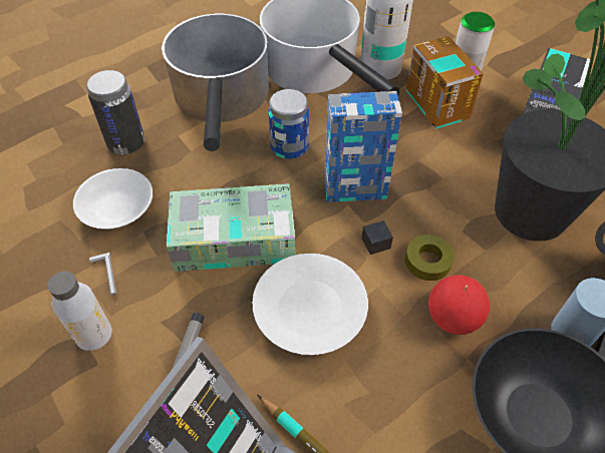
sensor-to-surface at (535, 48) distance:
110.2 cm
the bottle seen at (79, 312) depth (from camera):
66.7 cm
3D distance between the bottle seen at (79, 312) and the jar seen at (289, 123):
39.4 cm
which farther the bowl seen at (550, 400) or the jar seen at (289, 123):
The jar
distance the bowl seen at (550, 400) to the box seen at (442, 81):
48.3 cm
